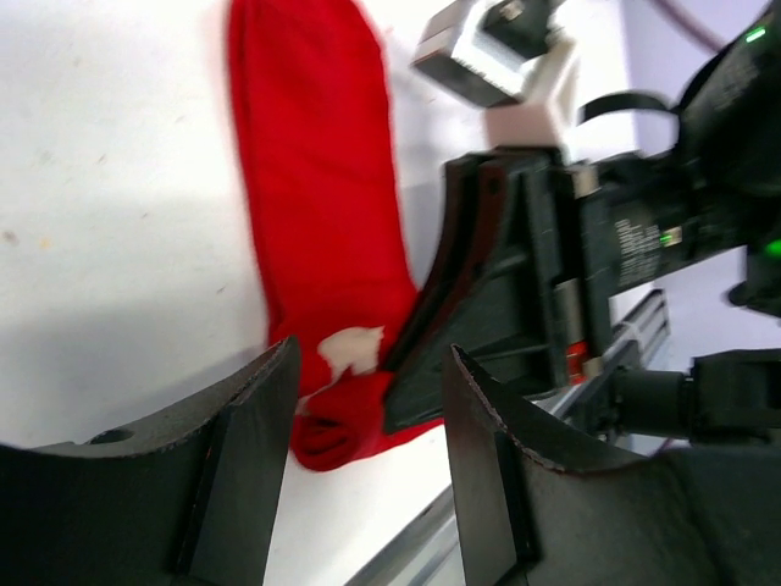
The red sock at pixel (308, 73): how far in front of the fingers, along the direction the hand points? No need to be exact. Write numbers in words. five inches
What left-right shift would put the TCP in line with the red sock? No need to be exact. Write numbers in words. one inch left
